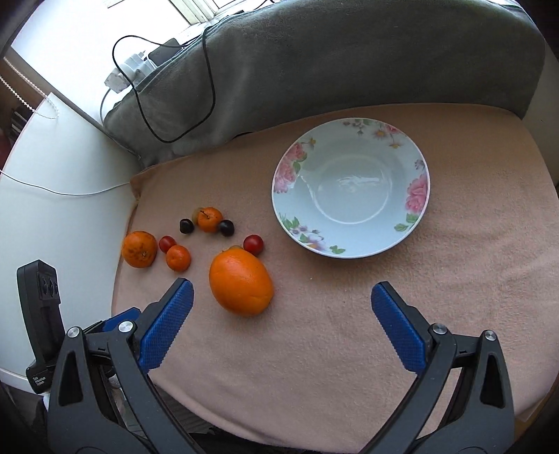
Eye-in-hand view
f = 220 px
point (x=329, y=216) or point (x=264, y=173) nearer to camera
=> Point (x=329, y=216), it seems.
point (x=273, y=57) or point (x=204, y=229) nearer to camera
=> Point (x=273, y=57), it seems.
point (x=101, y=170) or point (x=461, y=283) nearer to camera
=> Point (x=461, y=283), it seems.
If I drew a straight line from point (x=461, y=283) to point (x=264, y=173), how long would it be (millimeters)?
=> approx 292 millimeters
